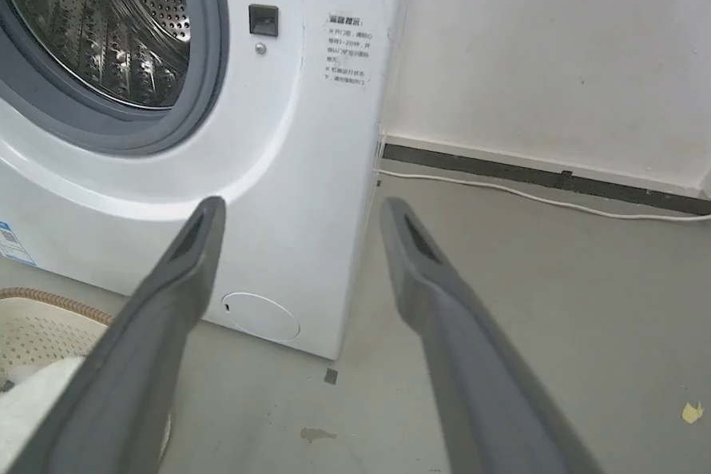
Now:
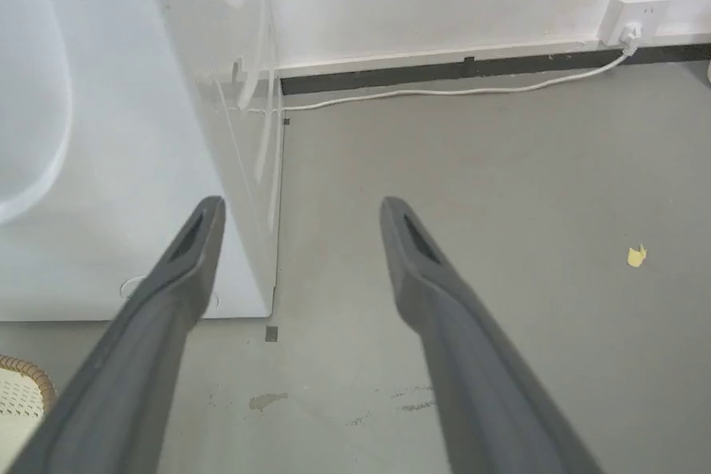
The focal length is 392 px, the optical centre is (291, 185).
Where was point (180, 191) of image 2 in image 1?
[317, 241]
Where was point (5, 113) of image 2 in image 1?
[209, 147]
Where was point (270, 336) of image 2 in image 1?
[329, 378]
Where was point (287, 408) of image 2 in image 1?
[332, 448]
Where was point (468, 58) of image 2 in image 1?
[565, 172]
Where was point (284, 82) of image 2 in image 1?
[387, 147]
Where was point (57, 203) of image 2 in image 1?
hidden
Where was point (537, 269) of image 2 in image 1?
[591, 395]
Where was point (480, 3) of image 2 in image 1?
[591, 127]
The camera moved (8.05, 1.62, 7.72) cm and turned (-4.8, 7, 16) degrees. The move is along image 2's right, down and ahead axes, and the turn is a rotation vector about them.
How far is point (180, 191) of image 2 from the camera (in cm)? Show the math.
Same point in image 1: (317, 241)
Lens distortion: small
With the camera's turn undone = (317, 241) rotated by (4.8, -7, -16) degrees = (279, 205)
Disparity in x = 279 - 180 = 99 px
Pixels from centre = 279 - 291 = -12 px
Depth = (focal length * move right - pixels from centre * move ahead) / disparity = (392 * 8.05 - (-12) * 7.72) / 99 = (3155.6 - (-92.64)) / 99 = 3248.24 / 99 = 32.8 cm
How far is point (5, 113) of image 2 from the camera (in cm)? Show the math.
Same point in image 1: (209, 147)
Lens distortion: small
With the camera's turn undone = (209, 147) rotated by (4.8, -7, -16) degrees = (145, 144)
Disparity in x = 145 - 5 = 140 px
Pixels from centre = 145 - 291 = -146 px
Depth = (focal length * move right - pixels from centre * move ahead) / disparity = (392 * 8.05 - (-146) * 7.72) / 140 = (3155.6 - (-1127.12)) / 140 = 4282.72 / 140 = 30.6 cm
